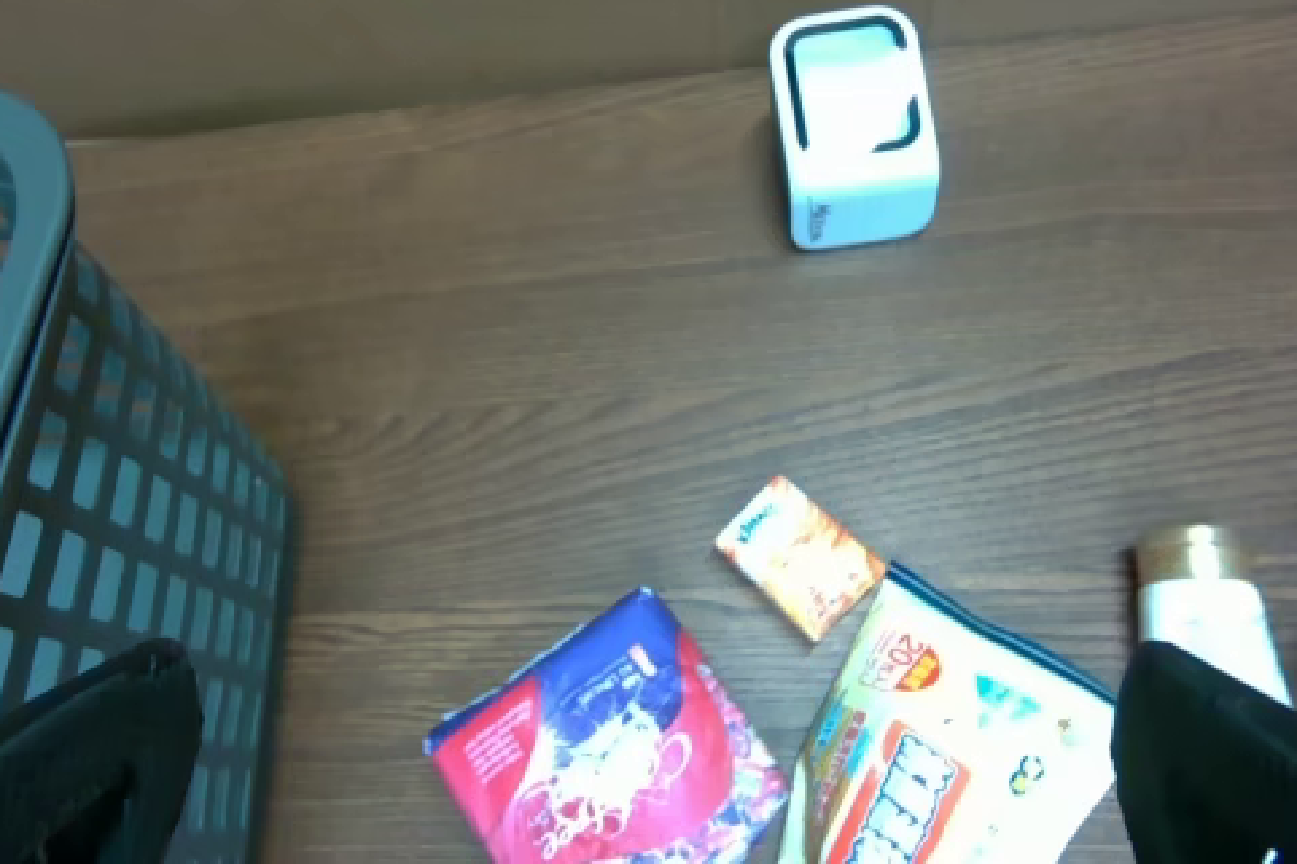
- width of the small orange packet seen at x=784, y=542 in scene: 73 millimetres
- depth at the pantene tube seen at x=1204, y=609: 412 millimetres
- the small orange packet seen at x=784, y=542 distance from the pantene tube seen at x=1204, y=609: 200 millimetres
